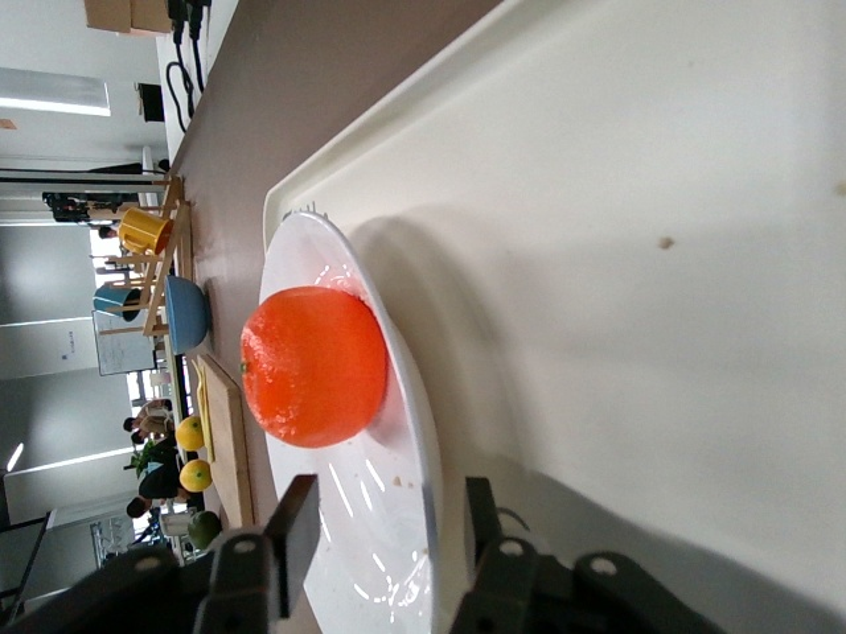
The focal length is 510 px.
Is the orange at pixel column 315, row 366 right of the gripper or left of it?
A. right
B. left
B
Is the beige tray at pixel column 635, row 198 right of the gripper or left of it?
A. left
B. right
B
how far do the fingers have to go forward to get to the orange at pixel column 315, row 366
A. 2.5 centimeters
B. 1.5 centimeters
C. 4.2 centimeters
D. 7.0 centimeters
C
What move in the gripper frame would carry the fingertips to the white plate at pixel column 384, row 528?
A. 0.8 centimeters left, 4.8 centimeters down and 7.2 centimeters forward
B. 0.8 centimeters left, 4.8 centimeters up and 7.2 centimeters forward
A
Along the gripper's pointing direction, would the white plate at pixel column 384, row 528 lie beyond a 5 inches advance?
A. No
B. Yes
A
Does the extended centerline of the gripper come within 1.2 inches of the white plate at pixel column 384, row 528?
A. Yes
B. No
B
